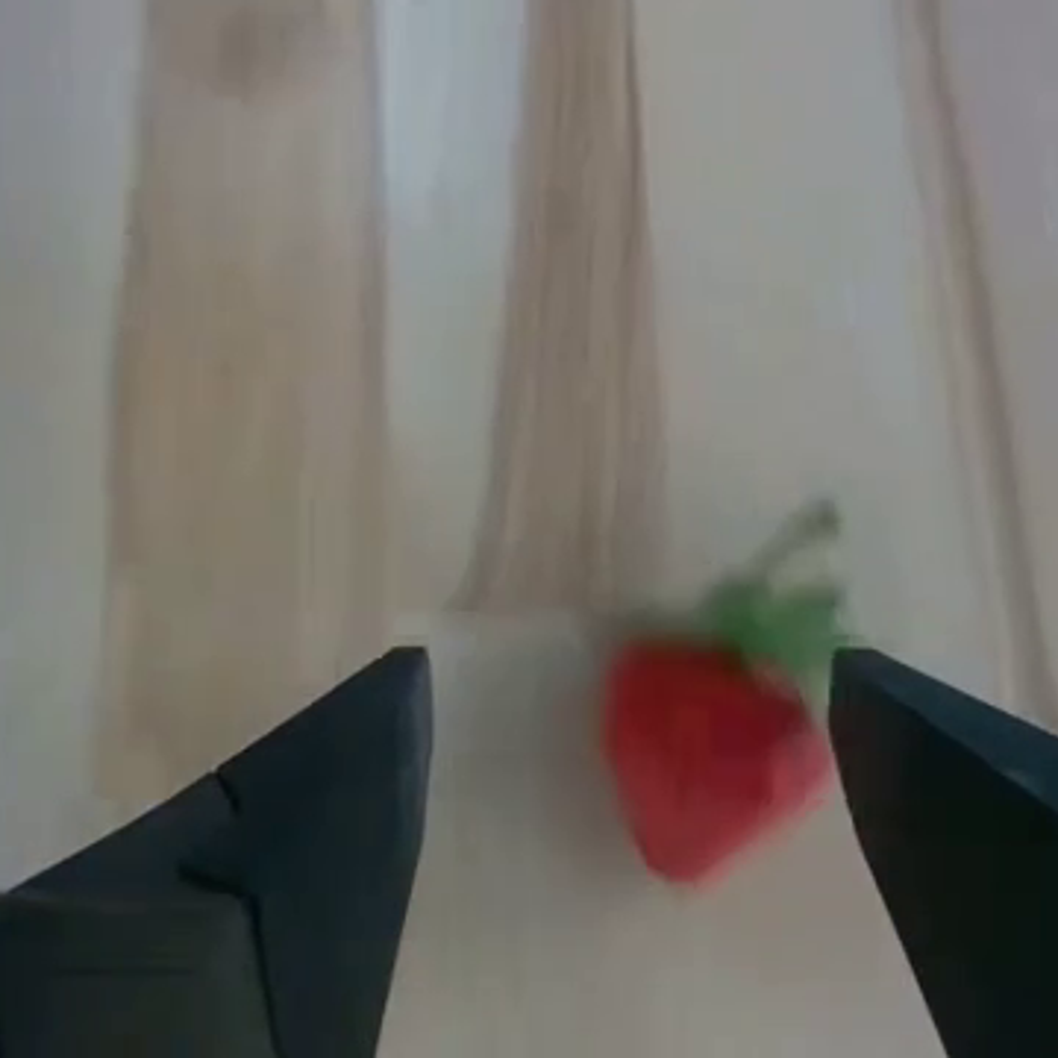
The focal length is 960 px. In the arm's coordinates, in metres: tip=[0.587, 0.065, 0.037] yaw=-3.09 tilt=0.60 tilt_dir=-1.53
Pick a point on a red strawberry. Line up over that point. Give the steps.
Red strawberry: pixel (703, 753)
Where the gripper would land: (643, 708)
Gap right in the picture ≈ 0.008 m
Gap up in the picture ≈ -0.006 m
Picture right, in the arm's axes = (cos(yaw), sin(yaw)) = (cos(-3.09), sin(-3.09)) = (-0.999, -0.052)
Picture up, in the arm's axes = (-sin(yaw), cos(yaw)) = (0.052, -0.999)
Move = gap right * picture right + gap up * picture up = 0.008 * (-0.999, -0.052) + (-0.006) * (0.052, -0.999) = (-0.008, 0.006) m
Goal = tip + move = (0.587, 0.065) + (-0.008, 0.006) = (0.579, 0.071) m
Length of the move = sqrt((-0.008)^2 + 0.006^2) = 0.010 m
Lined up to begin with (within 0.02 m)? 0.010 < 0.02, so yes
